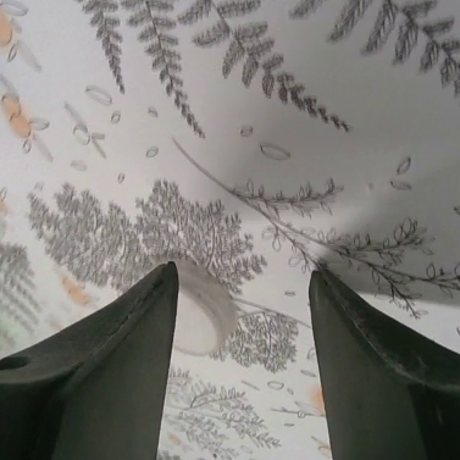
From the fingertips, how far forward (along the gripper axis) is the small round white plastic cap at (208, 316)? Round it. Don't use digits. Answer: one centimetre
